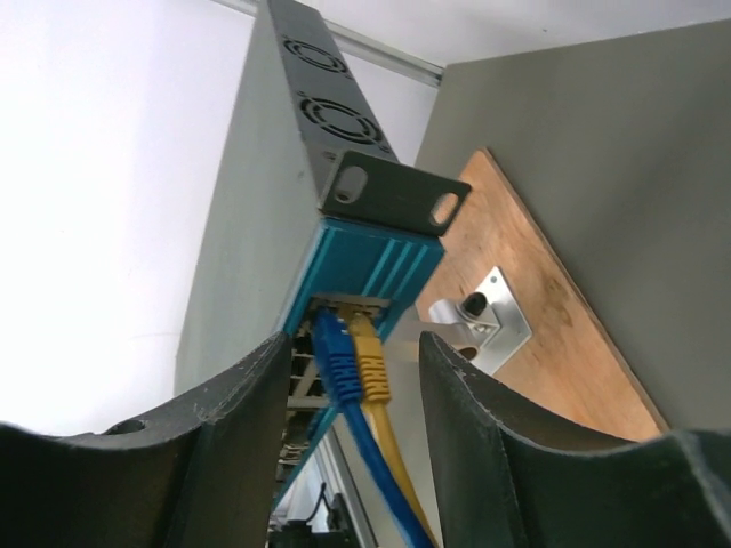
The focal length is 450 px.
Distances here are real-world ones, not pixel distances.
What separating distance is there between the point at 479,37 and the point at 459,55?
105mm

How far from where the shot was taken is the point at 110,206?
72.2 cm

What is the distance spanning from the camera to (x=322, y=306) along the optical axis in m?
0.150

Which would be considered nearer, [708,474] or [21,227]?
[708,474]

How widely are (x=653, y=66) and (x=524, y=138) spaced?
0.153 meters

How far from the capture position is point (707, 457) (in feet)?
0.107

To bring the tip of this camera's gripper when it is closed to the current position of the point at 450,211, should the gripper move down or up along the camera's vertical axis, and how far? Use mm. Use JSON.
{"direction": "up", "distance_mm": 41}

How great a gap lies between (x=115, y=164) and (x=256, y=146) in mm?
579

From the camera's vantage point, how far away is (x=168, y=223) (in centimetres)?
76.1

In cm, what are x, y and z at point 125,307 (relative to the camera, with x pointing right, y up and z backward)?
(-42.9, -5.3, -79.4)

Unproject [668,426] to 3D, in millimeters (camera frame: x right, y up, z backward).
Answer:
(217, -106, -317)

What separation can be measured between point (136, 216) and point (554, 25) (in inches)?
26.02

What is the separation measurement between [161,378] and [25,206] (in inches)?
15.04

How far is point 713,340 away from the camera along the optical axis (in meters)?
0.301

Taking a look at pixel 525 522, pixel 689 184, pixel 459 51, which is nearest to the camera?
pixel 525 522

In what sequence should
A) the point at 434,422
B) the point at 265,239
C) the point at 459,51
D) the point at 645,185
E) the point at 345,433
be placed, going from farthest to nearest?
the point at 345,433, the point at 459,51, the point at 645,185, the point at 265,239, the point at 434,422

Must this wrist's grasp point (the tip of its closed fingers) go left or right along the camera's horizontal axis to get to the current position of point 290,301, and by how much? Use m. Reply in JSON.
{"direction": "left", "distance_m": 0.020}

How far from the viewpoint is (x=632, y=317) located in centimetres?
35.8

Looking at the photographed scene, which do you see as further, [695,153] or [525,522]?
[695,153]

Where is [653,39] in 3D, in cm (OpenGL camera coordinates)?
(25.2, 20.9, -38.7)

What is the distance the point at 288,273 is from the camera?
0.150 meters

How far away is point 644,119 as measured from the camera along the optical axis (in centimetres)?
38.0

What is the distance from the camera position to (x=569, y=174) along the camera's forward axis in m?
0.448

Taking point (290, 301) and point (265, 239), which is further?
point (265, 239)

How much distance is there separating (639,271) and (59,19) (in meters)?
0.772

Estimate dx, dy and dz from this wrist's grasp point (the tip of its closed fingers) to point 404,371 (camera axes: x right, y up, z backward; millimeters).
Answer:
(63, -121, -526)

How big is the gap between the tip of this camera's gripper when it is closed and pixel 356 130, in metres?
0.089
